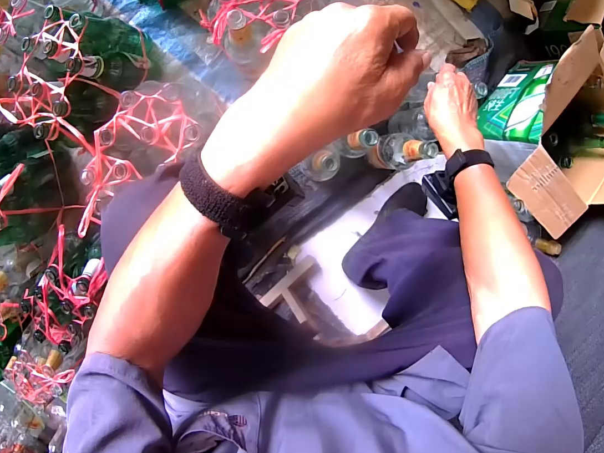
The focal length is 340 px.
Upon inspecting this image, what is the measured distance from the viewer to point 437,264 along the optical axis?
427 millimetres

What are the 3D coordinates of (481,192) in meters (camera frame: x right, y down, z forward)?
(0.200, -0.036, 0.342)

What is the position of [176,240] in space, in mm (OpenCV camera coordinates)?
(-78, 10, 201)

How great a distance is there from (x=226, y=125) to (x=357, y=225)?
582mm

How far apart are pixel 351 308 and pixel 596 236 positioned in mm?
597

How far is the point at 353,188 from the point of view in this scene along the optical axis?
735 millimetres

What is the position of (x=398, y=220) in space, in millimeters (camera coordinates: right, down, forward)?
(200, -11, 694)

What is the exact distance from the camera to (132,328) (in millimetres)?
215

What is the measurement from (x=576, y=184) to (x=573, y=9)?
0.43 metres

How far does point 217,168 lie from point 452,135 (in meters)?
0.31

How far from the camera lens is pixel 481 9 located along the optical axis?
2.081 feet

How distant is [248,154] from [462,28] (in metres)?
0.74

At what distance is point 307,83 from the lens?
0.17 metres

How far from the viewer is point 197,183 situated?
0.617 feet

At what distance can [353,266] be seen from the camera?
71.7 centimetres

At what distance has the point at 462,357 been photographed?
342mm

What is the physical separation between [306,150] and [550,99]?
0.47 m

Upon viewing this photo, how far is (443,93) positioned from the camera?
1.302 ft
